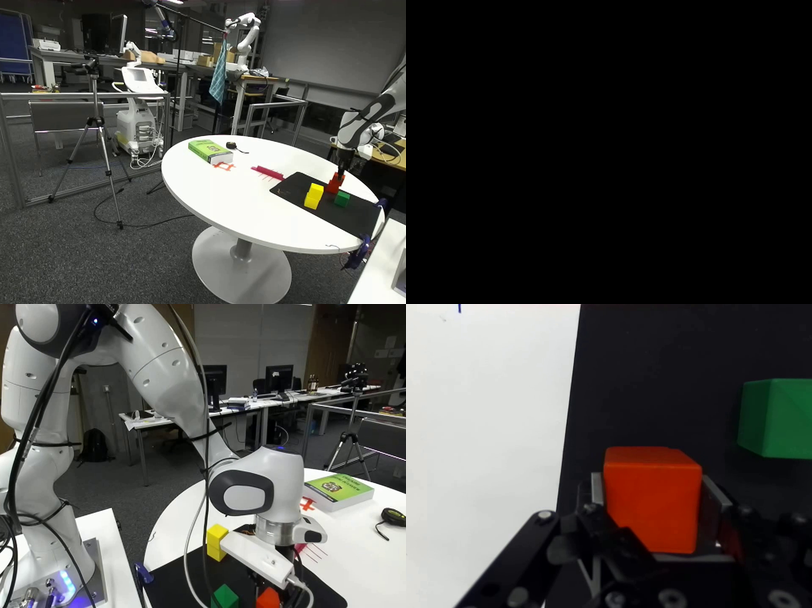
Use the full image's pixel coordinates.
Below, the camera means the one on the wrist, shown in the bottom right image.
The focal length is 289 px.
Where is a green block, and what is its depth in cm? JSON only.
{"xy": [808, 420], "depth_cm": 17.9}
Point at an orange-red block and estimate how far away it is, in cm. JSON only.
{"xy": [651, 502], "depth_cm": 16.0}
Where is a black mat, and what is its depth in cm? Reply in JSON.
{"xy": [651, 367], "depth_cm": 23.4}
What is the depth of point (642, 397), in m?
0.240
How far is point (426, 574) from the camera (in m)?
0.306
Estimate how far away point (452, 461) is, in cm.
27.6
